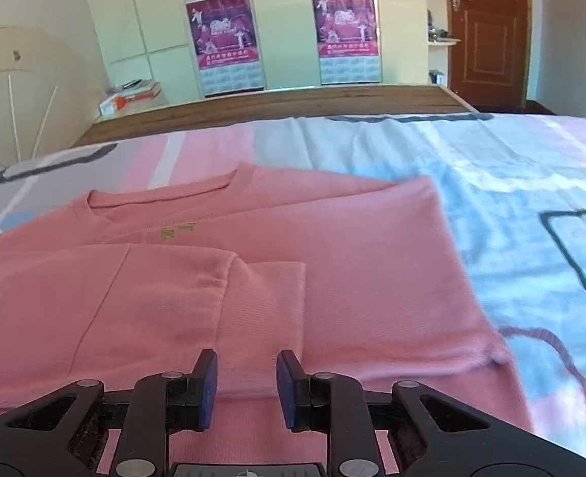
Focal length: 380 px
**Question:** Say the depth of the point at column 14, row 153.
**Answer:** 1.24 m

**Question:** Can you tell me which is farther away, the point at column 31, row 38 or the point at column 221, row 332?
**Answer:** the point at column 31, row 38

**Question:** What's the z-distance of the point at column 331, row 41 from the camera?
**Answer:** 2.21 m

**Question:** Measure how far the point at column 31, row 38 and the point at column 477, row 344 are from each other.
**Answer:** 2.01 m

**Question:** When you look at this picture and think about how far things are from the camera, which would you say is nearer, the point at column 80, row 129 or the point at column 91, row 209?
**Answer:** the point at column 91, row 209

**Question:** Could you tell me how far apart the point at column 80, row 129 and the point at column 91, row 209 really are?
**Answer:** 1.80 m

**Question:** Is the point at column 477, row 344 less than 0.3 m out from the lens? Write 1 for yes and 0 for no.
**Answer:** 1

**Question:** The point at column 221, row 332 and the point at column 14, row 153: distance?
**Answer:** 1.54 m

